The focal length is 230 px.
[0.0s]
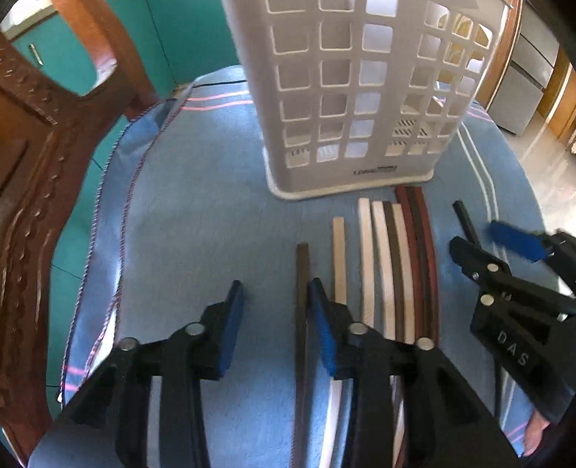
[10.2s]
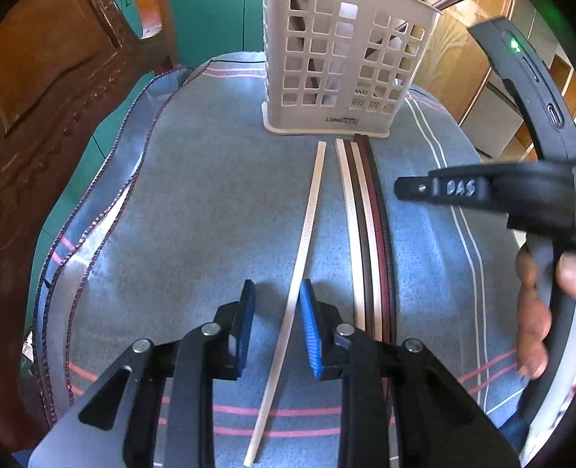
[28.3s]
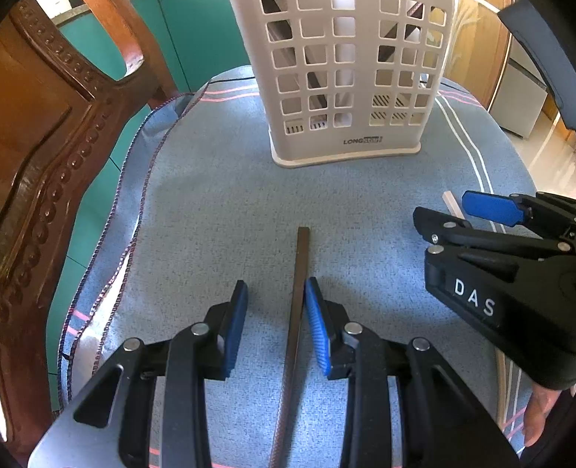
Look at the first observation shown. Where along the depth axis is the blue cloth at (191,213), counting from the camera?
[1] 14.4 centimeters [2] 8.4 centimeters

1

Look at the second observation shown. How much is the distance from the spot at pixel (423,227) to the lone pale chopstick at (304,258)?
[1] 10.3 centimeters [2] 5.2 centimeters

1

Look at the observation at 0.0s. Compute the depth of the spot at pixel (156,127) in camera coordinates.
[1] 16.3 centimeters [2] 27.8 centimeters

1

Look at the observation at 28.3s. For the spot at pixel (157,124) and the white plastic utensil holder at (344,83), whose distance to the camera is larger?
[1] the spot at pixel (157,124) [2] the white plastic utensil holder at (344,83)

1

